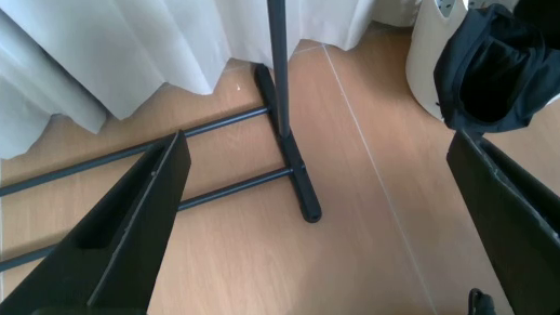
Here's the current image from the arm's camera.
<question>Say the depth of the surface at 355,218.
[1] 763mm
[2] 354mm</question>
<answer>1</answer>
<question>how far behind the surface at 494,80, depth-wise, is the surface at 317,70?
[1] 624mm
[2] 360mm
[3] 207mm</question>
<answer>2</answer>
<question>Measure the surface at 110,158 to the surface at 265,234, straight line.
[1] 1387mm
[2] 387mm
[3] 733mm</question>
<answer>2</answer>
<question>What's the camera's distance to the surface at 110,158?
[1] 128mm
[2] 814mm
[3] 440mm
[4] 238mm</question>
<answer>2</answer>
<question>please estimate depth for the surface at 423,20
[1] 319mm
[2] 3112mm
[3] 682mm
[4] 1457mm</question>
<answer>3</answer>
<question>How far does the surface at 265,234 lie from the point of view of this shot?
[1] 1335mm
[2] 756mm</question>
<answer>2</answer>
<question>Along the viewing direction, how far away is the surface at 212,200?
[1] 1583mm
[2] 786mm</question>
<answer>2</answer>
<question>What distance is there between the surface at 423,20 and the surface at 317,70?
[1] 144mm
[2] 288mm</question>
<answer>2</answer>
